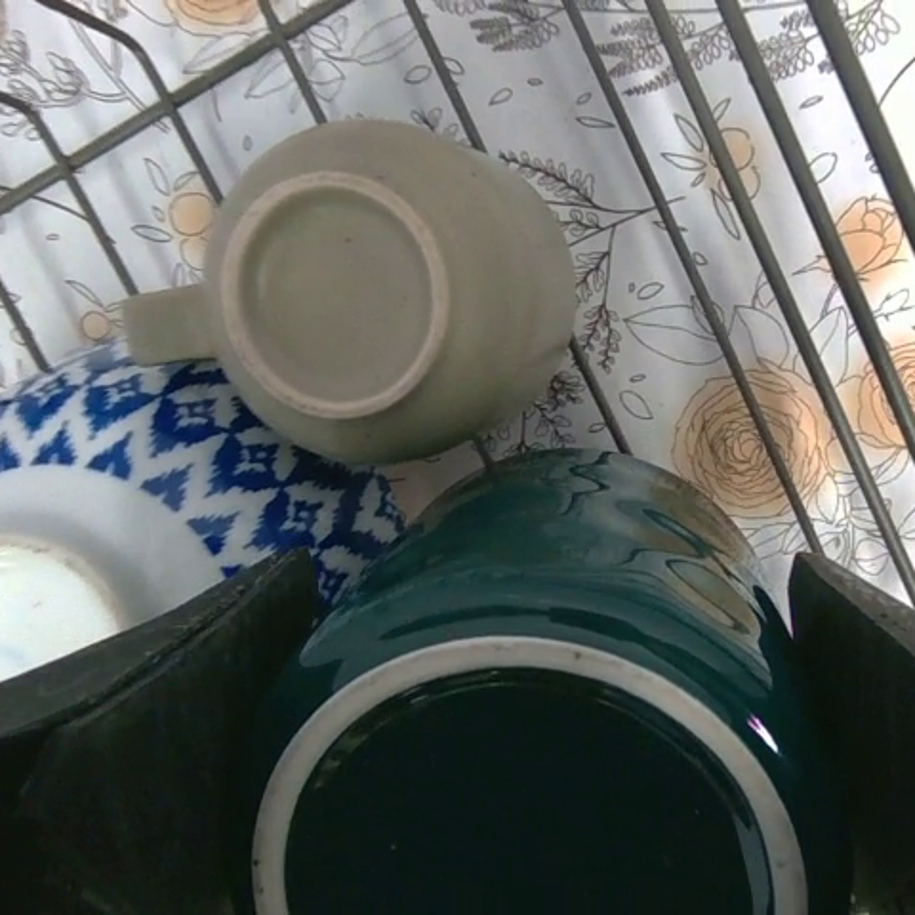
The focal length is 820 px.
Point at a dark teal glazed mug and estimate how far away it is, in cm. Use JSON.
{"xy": [538, 752], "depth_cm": 10.1}
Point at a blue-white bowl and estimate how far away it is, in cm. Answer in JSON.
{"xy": [111, 487], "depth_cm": 15.2}
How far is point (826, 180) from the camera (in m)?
0.193
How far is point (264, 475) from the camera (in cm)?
16.3
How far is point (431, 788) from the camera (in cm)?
10.2
